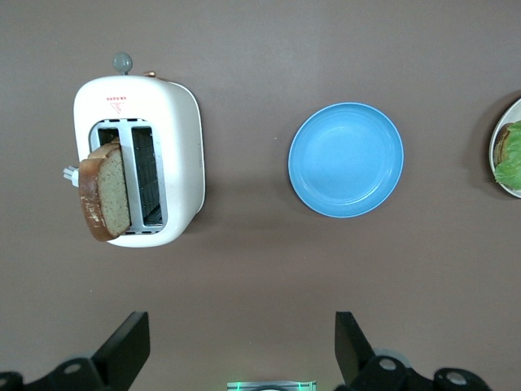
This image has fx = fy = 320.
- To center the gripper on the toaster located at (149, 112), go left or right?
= left
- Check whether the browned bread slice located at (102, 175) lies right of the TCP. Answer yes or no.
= No.
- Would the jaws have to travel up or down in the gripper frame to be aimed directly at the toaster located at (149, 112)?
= up
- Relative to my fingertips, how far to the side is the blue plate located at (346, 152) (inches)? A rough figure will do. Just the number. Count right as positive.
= 6
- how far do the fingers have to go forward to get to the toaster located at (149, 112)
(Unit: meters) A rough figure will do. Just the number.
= 0.23
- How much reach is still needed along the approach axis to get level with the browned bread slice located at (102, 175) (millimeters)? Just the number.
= 188
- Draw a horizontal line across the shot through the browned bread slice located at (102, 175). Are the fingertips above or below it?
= Below.
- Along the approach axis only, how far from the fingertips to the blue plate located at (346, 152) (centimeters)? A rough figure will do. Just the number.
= 40
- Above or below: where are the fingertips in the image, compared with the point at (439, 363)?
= Above.
